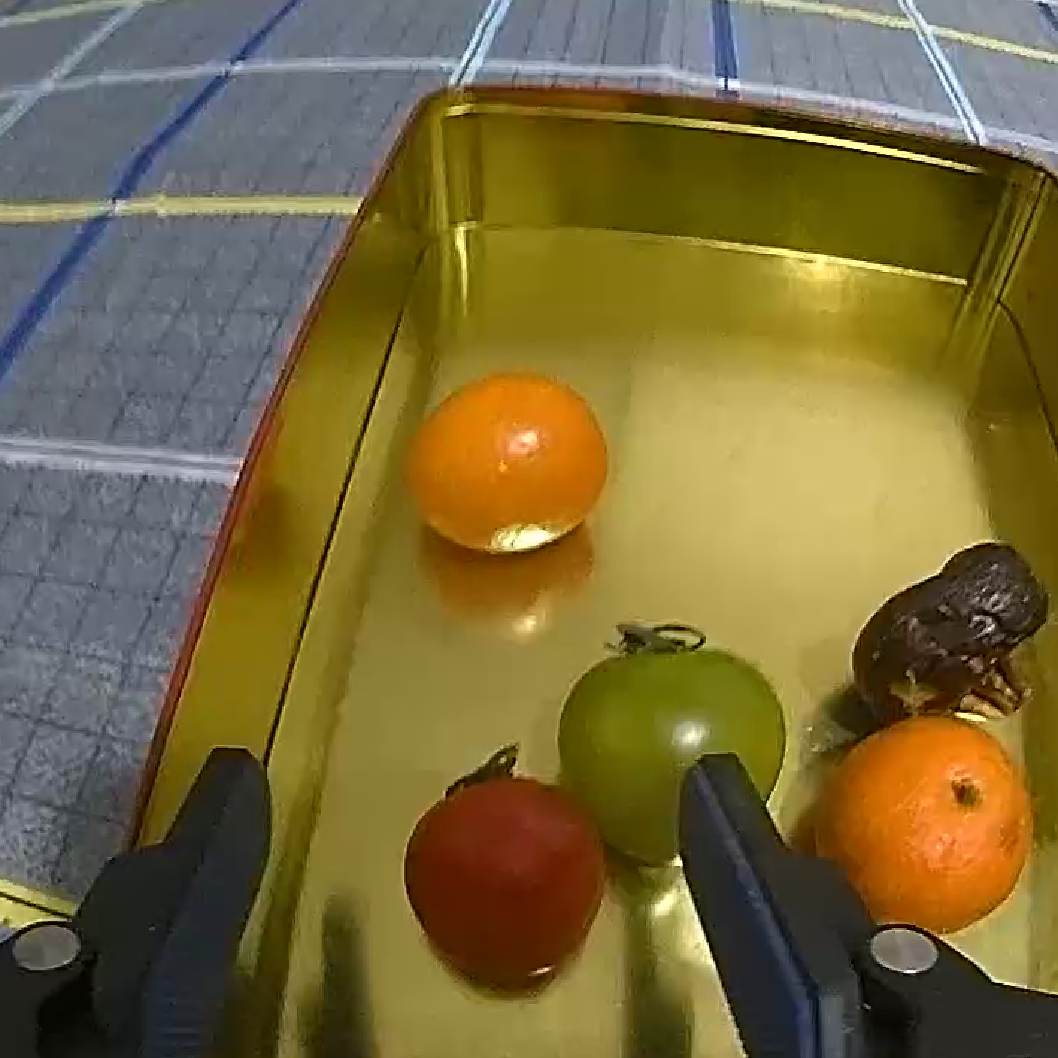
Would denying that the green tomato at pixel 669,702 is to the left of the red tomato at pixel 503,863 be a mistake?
No

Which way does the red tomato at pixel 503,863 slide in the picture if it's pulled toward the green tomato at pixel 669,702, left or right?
Right

